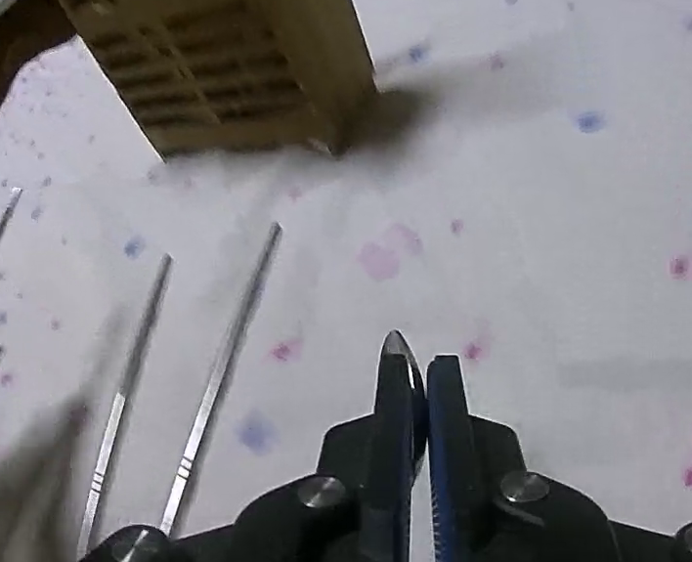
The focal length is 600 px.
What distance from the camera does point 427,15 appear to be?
1.252ft

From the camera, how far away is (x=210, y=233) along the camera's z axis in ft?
1.02

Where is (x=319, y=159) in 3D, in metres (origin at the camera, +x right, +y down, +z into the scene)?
(-0.015, -0.064, 0.317)

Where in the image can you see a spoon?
[401,353]

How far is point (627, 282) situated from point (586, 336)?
0.03 metres

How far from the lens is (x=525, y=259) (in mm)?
226

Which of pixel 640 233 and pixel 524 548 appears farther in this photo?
pixel 640 233

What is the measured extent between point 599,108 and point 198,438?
23.3 cm

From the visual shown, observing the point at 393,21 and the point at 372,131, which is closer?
the point at 372,131

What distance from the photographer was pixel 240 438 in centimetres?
22.3

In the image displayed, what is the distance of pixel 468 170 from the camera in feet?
0.88

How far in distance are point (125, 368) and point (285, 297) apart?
86 millimetres

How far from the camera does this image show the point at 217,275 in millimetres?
287

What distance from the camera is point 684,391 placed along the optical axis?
0.17 m

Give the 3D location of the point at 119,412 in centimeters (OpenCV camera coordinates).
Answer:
(-10.2, 6.0, 25.3)

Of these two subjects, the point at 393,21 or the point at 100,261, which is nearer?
the point at 100,261

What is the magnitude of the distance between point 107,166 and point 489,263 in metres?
0.30

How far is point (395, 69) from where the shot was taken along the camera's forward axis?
350 millimetres

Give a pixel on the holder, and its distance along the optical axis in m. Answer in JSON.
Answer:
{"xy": [242, 45], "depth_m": 0.282}
